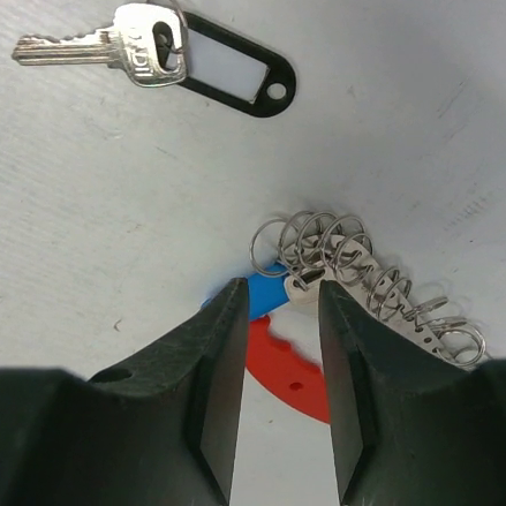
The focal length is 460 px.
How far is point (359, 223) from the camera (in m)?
0.187
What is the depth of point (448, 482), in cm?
4.0
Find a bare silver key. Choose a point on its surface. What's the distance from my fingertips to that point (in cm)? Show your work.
Where the fingertips would meet: at (282, 285), depth: about 14.9 cm
Bare silver key: at (123, 45), depth: about 13.8 cm
Ahead = object depth - fingertip depth = 13.8 - 14.9 = -1.1 cm
Right of the fingertips: about -4.9 cm
Down from the fingertips: about -7.5 cm
Distance = sqrt(ahead^2 + right^2 + down^2) = sqrt((-1.1)^2 + (-4.9)^2 + (-7.5)^2) = 9.0 cm
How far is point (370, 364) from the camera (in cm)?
7.4
